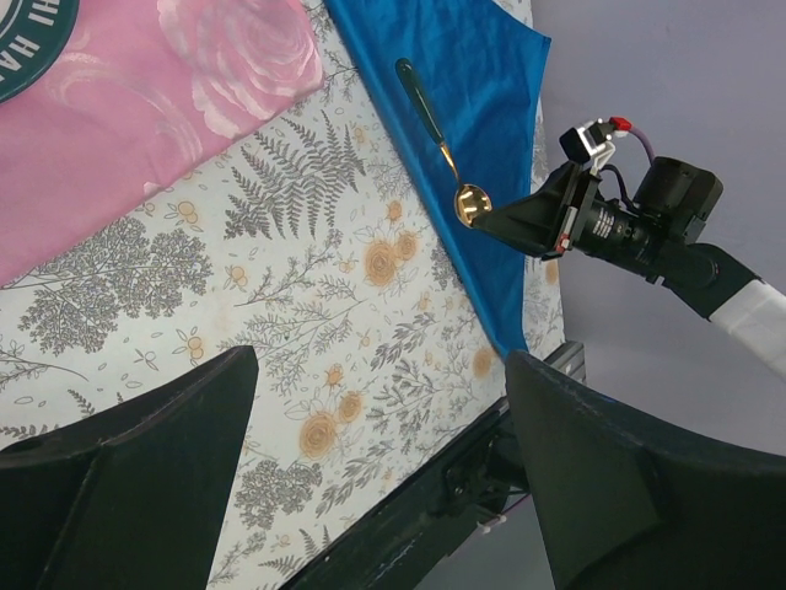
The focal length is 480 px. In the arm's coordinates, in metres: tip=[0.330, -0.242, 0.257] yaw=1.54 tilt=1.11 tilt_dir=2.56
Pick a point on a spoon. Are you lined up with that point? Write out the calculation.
Spoon: pixel (473, 202)
Going straight down, the gripper lands at: (119, 324)
Error right in the image ~ 0.321 m
Error up in the image ~ 0.118 m
Image right, in the arm's axes = (cos(yaw), sin(yaw)) = (cos(1.54), sin(1.54)) = (0.031, 1.000)
Image up, in the arm's axes = (-sin(yaw), cos(yaw)) = (-1.000, 0.031)
Move = error right * image right + error up * image up = 0.321 * (0.031, 1.000) + 0.118 * (-1.000, 0.031) = (-0.108, 0.325) m
Goal = tip + move = (0.330, -0.242) + (-0.108, 0.325) = (0.222, 0.083) m
Distance to move = sqrt((-0.108)**2 + 0.325**2) = 0.342 m
Lined up (within 0.02 m)? 0.342 >= 0.02, so no
